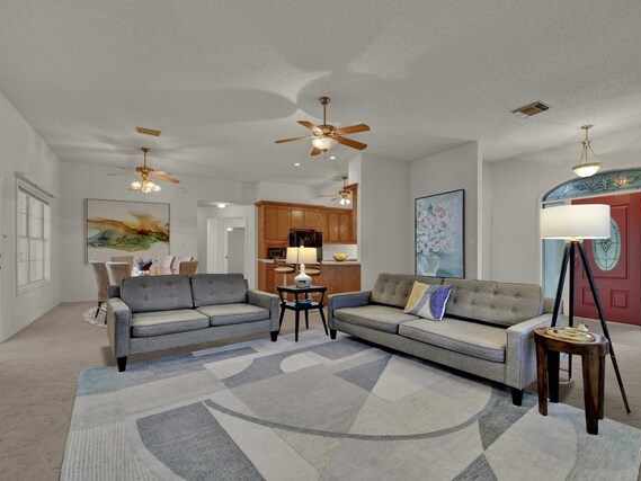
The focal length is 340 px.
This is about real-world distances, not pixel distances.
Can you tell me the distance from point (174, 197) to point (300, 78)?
551 centimetres

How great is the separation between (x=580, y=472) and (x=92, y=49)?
14.9ft

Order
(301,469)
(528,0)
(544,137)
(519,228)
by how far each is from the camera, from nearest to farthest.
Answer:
(301,469), (528,0), (544,137), (519,228)

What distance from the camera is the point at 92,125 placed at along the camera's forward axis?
4.82 m

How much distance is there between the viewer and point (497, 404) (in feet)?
7.95

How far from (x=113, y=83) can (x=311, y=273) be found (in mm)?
3869

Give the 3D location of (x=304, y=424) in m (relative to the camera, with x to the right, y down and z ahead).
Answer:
(-0.10, 1.17, 2.15)

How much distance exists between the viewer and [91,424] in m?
2.16

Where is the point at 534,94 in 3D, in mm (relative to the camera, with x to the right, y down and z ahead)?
(2395, -1637, 3754)

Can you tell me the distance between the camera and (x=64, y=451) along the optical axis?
189cm

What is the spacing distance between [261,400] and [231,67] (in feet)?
9.72

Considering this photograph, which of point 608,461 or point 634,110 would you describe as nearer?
point 608,461

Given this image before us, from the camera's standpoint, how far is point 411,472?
66.4 inches

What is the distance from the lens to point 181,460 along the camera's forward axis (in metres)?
1.79

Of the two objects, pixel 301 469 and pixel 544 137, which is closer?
pixel 301 469

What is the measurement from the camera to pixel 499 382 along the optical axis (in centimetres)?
257

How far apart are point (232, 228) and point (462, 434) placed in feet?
29.4

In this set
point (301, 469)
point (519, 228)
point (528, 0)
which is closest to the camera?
point (301, 469)

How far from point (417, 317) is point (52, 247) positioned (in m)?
6.66

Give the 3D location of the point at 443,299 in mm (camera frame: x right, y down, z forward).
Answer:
(1253, 597, 3430)

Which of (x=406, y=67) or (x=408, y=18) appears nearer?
(x=408, y=18)

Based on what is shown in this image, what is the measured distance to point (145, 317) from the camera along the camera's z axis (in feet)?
11.3

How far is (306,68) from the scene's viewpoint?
3.24 metres
